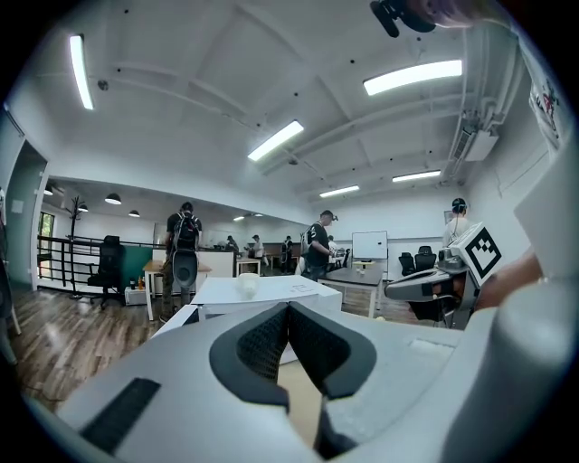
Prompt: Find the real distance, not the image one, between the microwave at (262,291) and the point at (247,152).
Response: 3.89 metres

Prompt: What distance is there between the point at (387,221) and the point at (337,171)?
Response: 2.48 metres

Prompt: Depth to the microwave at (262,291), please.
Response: 0.43 metres

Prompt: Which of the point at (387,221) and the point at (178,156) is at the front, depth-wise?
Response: the point at (178,156)

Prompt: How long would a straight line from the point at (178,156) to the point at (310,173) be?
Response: 3.71 metres

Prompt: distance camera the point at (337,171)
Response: 3.93 metres

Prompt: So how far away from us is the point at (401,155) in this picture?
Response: 2.75 metres

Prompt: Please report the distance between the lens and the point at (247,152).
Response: 3.31 metres

